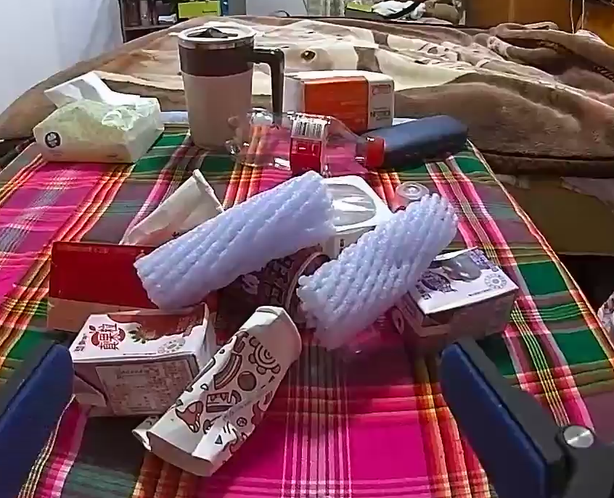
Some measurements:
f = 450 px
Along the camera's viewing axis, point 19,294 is twenty-eight centimetres out.
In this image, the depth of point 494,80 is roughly eighty-five centimetres.
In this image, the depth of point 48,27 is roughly one hundred fifty-eight centimetres.
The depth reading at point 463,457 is twenty centimetres.
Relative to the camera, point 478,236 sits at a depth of thirty-six centimetres.
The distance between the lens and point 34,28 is one hundred forty-eight centimetres.
